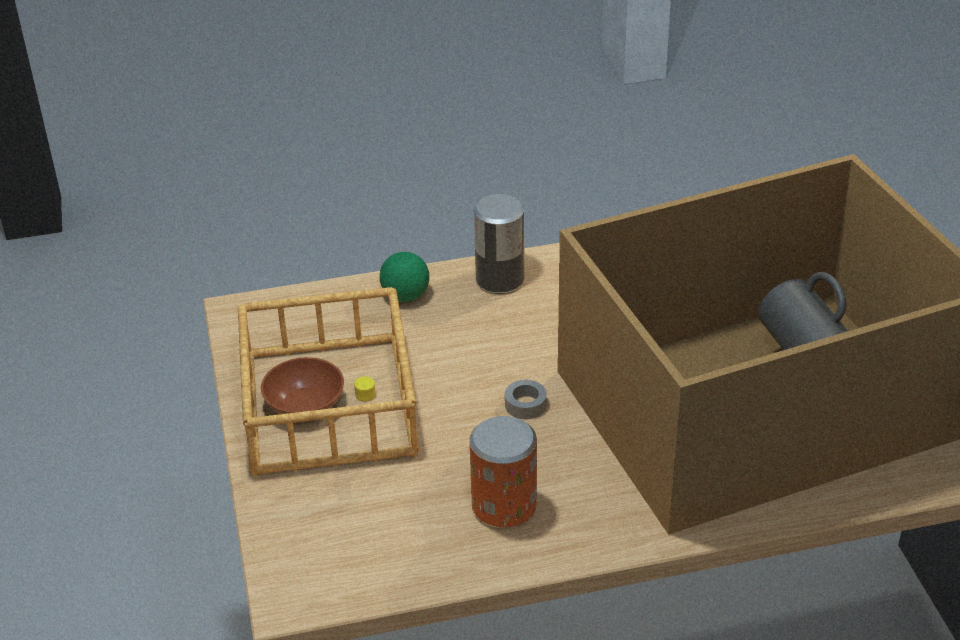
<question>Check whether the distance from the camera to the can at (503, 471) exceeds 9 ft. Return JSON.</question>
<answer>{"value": false}</answer>
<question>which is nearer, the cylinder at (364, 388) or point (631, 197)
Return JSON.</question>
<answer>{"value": "cylinder at (364, 388)"}</answer>
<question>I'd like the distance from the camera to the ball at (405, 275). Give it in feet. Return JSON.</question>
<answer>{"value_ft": 6.5}</answer>
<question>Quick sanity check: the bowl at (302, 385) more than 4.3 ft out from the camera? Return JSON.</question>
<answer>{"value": true}</answer>
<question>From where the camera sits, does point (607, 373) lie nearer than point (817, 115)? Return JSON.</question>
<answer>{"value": true}</answer>
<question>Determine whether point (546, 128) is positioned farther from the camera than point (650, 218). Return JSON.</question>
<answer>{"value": true}</answer>
